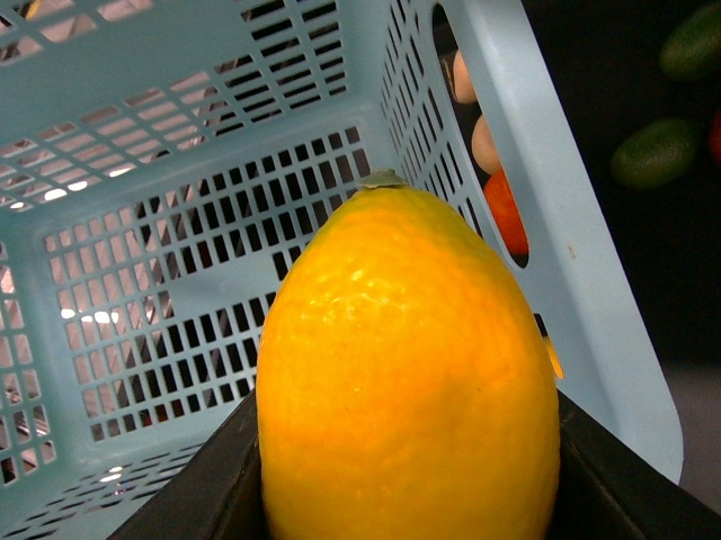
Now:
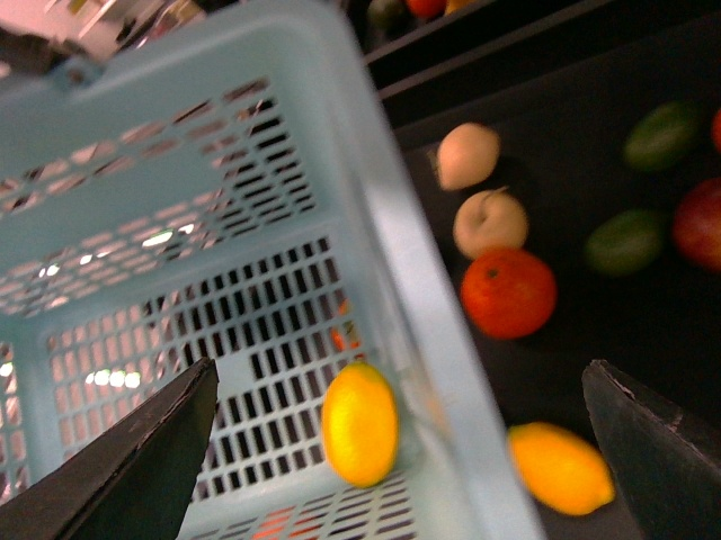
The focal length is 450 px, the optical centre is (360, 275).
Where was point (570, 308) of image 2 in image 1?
hidden
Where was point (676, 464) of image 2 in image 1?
on the gripper
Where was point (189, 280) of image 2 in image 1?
[201, 174]
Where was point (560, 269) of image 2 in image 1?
hidden
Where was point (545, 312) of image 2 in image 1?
hidden
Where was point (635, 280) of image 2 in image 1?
[661, 194]
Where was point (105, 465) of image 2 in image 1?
on the gripper
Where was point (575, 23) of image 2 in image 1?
out of view
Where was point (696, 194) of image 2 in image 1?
out of view
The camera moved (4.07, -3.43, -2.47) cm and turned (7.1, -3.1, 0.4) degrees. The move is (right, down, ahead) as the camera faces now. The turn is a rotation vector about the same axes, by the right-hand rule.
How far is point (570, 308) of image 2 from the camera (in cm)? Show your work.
Same point in image 1: hidden, so can't triangulate
Estimated depth ≈ 48.8 cm
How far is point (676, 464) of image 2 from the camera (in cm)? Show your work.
Same point in image 1: it moves with the camera, so can't triangulate
Estimated depth ≈ 7.3 cm
